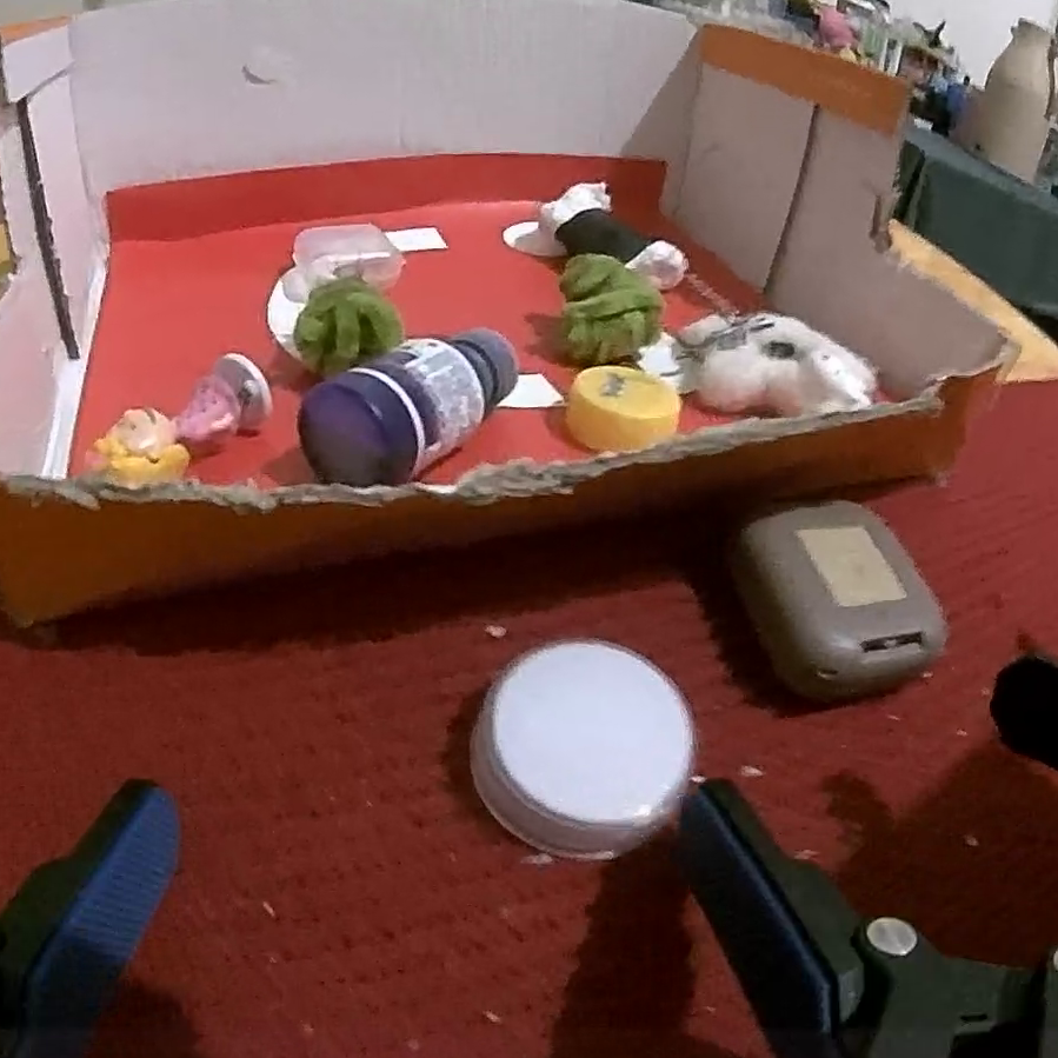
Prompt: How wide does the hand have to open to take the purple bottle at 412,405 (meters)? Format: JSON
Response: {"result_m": 0.027}

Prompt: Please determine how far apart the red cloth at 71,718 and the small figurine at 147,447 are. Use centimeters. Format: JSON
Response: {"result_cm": 6.2}

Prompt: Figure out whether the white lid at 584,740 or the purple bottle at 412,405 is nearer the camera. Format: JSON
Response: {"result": "white lid"}

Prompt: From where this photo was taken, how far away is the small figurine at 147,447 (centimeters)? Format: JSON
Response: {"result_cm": 15.3}

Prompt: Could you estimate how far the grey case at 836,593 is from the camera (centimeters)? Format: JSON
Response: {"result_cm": 14.6}

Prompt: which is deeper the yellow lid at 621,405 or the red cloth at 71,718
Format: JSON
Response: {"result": "yellow lid"}

